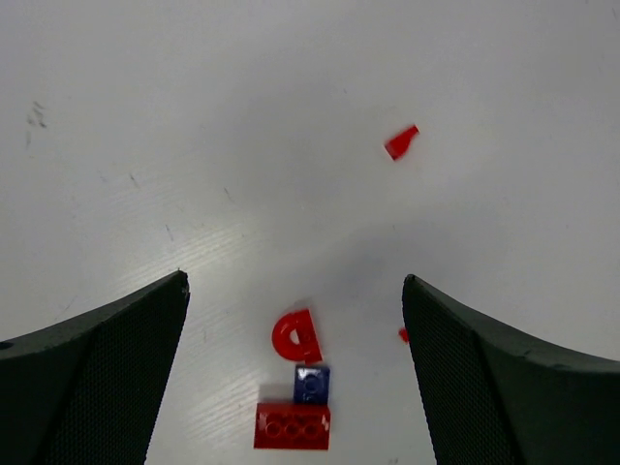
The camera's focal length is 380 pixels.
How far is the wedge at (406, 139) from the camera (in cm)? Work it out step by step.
Actual size: about 3.9 cm
Edge pixels: (388, 153), (419, 130)
Size in pixels = sqrt((419 - 388)^2 + (153 - 130)^2) = 39 px
Depth = focal length * actual size / size in pixels = 380 * 3.9 / 39 = 38.0 cm
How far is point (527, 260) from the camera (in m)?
0.379
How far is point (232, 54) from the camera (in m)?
0.368
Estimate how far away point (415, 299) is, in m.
0.132
